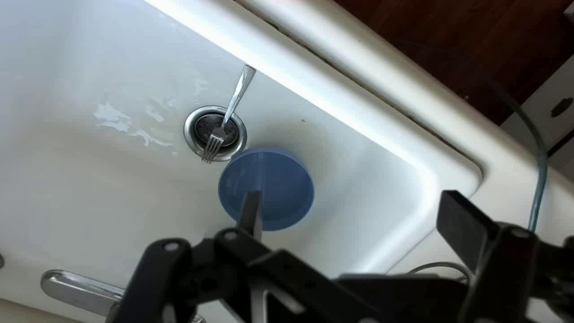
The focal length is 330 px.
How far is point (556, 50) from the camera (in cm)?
136.1
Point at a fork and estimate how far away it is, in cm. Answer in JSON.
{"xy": [218, 133], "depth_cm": 62.5}
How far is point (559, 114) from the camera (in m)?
1.252
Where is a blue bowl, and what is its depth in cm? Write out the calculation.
Pixel: (263, 169)
Edges: (218, 189), (313, 189)
Apparent span = 313 - 218 = 95 px
Actual span: about 17.6 cm
Distance from the camera = focal length * actual span / apparent span = 330 * 17.6 / 95 = 61.1 cm
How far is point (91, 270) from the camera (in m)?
0.511
